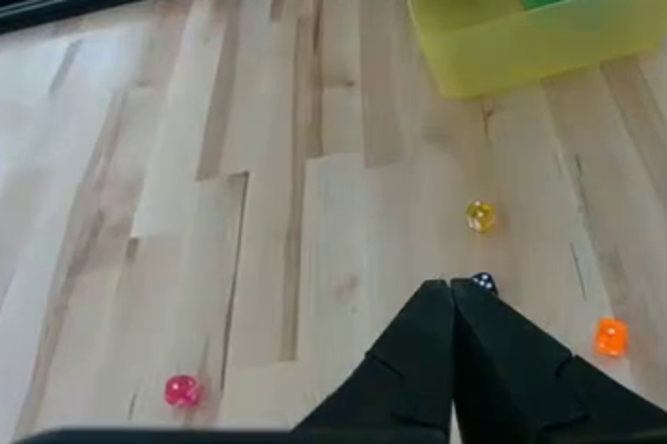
What is the two-direction offset between the gripper axis and the yellow tray located at [613, 13]? Reply in plain English. -> 13.5 centimeters to the right and 3.2 centimeters up to line up with the yellow tray located at [613, 13].
How far off is the yellow tray located at [613, 13] from whoever took this picture? Tell me briefly. -> 40.5 centimeters, roughly.
